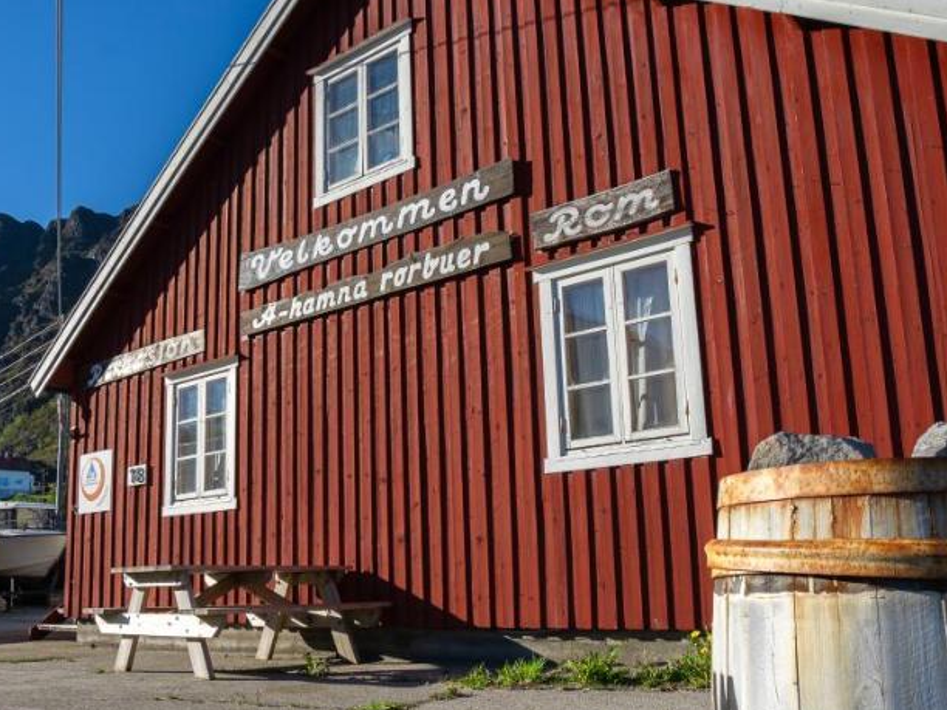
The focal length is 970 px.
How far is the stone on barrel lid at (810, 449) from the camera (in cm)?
178.3
